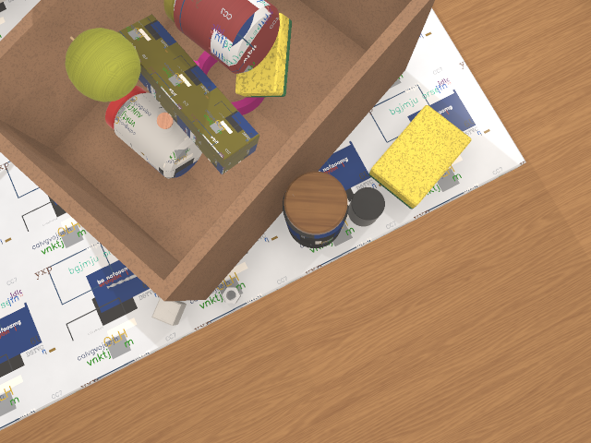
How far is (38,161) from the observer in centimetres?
46.6

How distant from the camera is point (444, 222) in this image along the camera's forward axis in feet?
4.441

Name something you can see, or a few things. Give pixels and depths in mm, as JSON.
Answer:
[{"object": "cylinder", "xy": [366, 206], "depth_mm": 546}, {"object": "jar", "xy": [315, 209], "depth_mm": 469}]

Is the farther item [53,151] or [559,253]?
[559,253]

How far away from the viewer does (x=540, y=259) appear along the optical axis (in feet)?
4.359

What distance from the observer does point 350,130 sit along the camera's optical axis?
599mm

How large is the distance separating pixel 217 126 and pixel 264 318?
0.908m

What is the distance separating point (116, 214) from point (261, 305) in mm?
831

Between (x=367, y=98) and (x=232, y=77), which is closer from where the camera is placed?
(x=367, y=98)

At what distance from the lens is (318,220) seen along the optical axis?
0.467 m

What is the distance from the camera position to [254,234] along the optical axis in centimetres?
55.2

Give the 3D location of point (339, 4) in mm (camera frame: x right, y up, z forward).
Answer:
(55, 271, 582)

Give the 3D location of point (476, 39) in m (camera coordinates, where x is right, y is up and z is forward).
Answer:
(0.559, 0.562, 1.439)

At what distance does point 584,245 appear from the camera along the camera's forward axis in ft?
4.366

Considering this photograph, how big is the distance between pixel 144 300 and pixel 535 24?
1.446 metres

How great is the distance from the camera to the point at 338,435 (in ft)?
4.173

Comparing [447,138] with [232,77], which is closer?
[447,138]

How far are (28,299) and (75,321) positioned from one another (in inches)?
2.70
